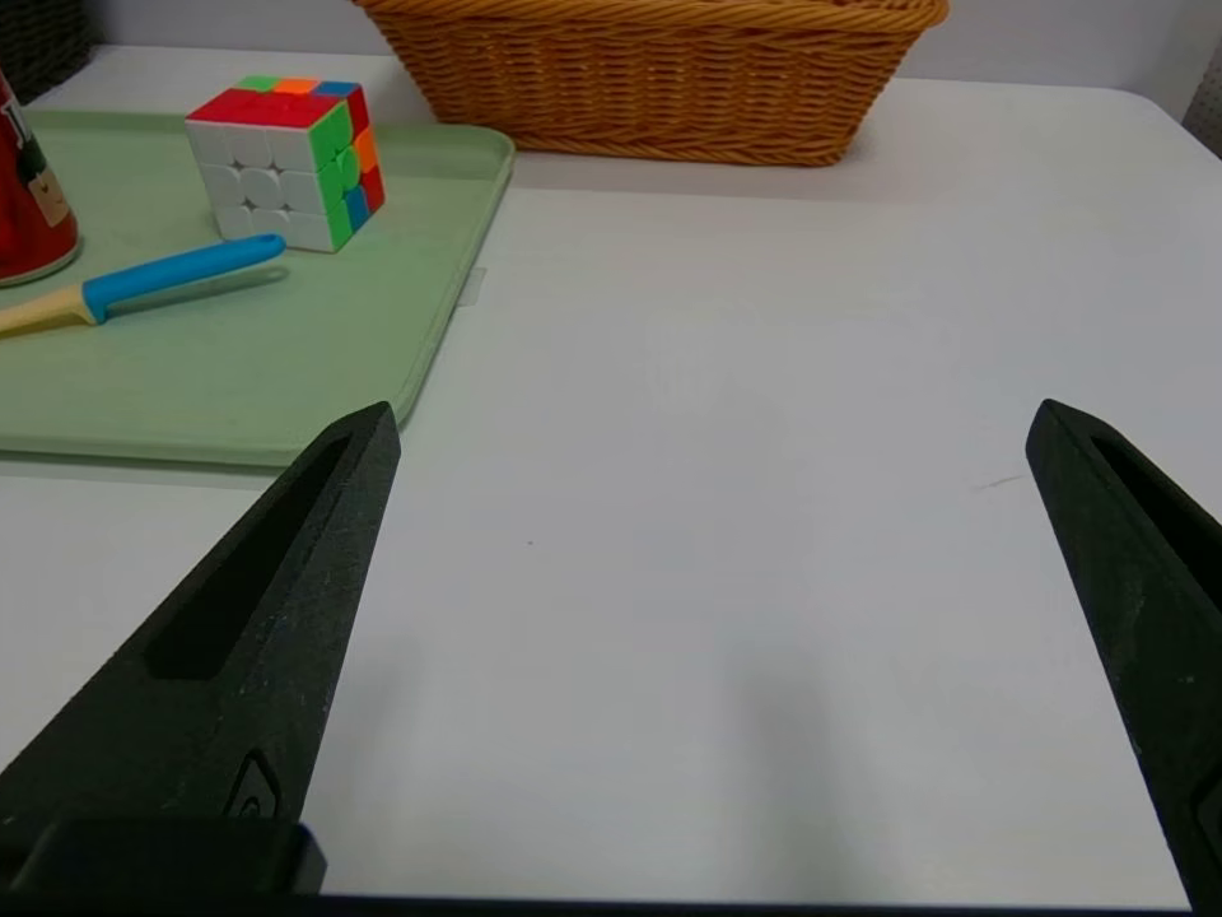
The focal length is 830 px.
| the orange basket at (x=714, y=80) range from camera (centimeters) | 40.9 |
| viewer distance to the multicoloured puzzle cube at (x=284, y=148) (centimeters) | 33.4 |
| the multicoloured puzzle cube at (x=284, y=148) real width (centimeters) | 7.5 |
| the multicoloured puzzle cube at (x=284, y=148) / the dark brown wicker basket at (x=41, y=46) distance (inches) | 12.2 |
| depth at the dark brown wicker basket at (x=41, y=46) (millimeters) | 504 |
